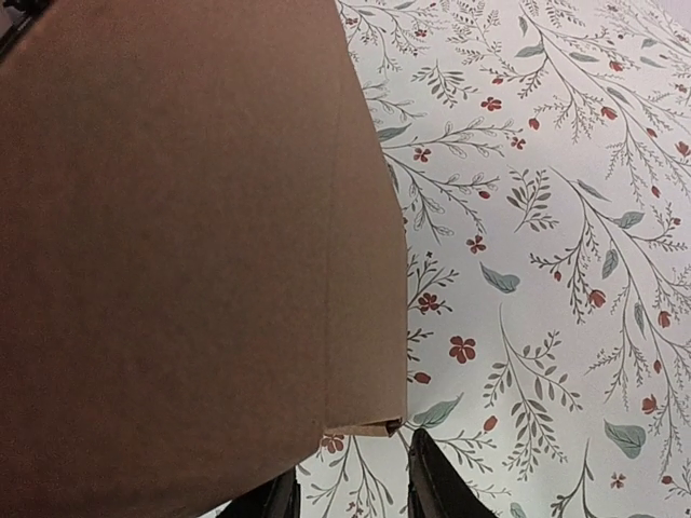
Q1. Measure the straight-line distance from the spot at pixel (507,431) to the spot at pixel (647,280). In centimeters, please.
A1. 13.5 centimeters

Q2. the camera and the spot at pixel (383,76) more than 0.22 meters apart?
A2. yes

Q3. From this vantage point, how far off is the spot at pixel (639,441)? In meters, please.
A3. 0.152 meters

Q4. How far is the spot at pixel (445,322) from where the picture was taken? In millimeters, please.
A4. 216 millimeters

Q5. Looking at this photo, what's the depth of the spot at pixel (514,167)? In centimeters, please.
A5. 24.3 centimeters

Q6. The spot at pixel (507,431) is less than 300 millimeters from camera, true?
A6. yes

